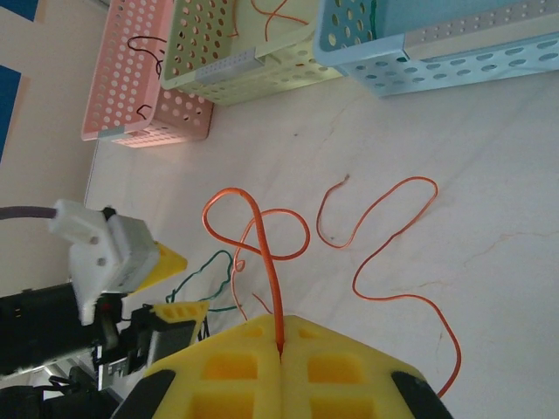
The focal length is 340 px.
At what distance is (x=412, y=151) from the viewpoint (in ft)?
0.860

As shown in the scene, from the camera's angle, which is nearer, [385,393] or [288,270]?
[385,393]

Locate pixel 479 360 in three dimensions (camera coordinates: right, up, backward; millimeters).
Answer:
(125, -94, -211)

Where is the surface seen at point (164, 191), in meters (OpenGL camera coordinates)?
(-0.160, 0.025, -0.484)

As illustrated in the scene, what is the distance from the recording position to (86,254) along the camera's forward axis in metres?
0.226

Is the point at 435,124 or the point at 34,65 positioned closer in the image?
the point at 435,124

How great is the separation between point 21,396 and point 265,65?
0.491 metres

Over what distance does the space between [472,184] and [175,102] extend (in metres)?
0.317

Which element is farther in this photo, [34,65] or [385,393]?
[34,65]

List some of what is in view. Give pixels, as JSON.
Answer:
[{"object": "orange cable", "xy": [272, 289]}]

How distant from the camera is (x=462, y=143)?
0.239 metres

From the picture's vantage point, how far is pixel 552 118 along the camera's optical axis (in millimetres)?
208

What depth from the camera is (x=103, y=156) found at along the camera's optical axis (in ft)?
2.146

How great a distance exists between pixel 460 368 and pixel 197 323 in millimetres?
195

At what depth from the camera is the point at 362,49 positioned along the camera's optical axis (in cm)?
20.8

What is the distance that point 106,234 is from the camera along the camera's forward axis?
21.9cm

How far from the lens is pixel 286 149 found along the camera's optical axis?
34.7cm

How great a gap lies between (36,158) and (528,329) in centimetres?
82.2
